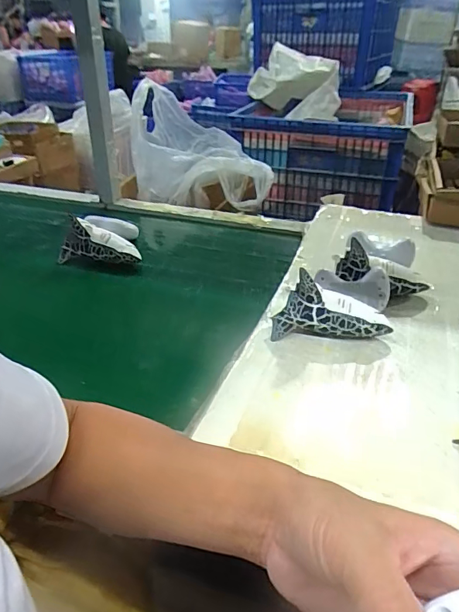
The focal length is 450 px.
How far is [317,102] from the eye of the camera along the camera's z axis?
1.951 metres

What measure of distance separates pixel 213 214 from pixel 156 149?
0.291m

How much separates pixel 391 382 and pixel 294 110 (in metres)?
1.795

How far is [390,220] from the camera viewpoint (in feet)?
3.358

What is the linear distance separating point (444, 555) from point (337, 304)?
0.437 meters

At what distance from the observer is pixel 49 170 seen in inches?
104.80

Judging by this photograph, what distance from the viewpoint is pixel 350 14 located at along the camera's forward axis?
2179mm

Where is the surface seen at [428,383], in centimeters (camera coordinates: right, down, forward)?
(25.4, 9.9, 58.0)

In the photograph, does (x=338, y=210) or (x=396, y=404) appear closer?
(x=396, y=404)

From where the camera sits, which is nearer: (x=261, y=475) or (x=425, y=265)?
(x=261, y=475)

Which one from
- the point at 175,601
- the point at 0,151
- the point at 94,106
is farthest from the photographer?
the point at 0,151

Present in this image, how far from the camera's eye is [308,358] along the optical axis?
62.1 centimetres

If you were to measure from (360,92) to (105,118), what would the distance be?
1865 mm

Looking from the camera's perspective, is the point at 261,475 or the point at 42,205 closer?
the point at 261,475

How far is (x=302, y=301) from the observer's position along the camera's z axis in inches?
25.16

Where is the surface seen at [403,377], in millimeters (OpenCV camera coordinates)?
(227, 94, 592)

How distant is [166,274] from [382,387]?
18.38 inches

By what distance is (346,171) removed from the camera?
5.484ft

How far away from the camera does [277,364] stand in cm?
61.2

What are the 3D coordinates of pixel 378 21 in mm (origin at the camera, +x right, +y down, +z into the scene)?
(729, -1391, 2223)

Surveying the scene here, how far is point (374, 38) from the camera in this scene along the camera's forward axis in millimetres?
2265

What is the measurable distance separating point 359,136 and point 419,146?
79.3cm

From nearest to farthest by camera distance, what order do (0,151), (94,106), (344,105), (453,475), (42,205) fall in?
(453,475) → (94,106) → (42,205) → (0,151) → (344,105)
